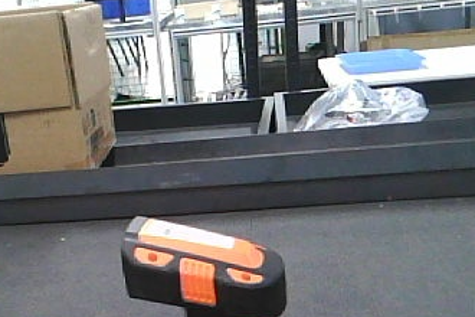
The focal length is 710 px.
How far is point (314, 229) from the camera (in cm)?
90.4
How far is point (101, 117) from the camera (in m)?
1.169
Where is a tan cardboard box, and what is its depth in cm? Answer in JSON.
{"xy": [2, 92], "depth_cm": 101.9}
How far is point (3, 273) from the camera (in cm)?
88.4
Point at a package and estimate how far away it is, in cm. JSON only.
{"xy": [353, 104], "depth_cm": 169.8}
